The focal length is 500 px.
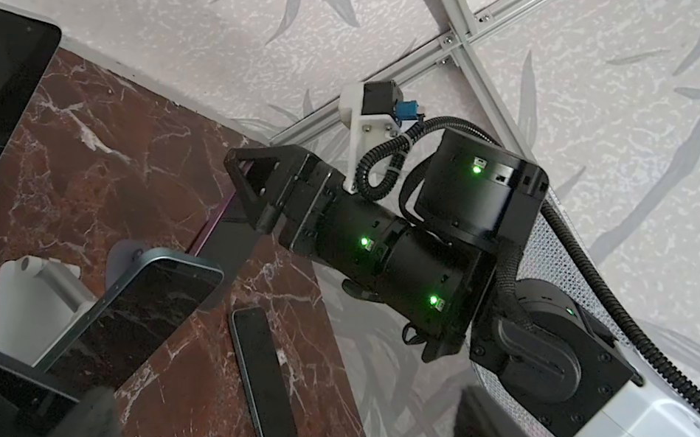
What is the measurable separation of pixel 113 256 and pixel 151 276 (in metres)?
0.19

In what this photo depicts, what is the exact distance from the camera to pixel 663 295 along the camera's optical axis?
724 millimetres

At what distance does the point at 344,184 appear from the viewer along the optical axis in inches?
15.01

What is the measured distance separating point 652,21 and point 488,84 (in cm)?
23.6

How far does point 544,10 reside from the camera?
803mm

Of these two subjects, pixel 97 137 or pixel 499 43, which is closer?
pixel 97 137

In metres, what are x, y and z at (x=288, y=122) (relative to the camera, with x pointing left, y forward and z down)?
(0.119, 0.914, -0.172)

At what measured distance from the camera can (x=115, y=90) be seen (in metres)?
0.53

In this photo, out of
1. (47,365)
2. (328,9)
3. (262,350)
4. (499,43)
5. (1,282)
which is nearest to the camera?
(47,365)

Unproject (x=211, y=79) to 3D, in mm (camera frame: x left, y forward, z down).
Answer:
(210, 704, -196)

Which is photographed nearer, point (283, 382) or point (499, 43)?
point (283, 382)

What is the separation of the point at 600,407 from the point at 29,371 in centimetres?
29.8

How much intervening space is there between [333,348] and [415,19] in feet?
1.63

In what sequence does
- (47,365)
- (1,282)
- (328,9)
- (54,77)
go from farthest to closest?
(328,9)
(54,77)
(1,282)
(47,365)

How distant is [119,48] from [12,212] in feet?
0.93

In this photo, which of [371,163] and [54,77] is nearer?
[371,163]

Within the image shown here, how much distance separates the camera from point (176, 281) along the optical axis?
309 mm

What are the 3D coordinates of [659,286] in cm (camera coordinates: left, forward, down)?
(-39.5, 72.6, 7.3)

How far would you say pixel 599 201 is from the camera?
2.489 feet

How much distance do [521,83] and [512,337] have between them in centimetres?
58.8

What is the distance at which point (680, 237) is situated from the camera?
72.1cm

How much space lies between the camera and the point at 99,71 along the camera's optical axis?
20.36 inches

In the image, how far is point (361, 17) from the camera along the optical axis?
0.72 metres
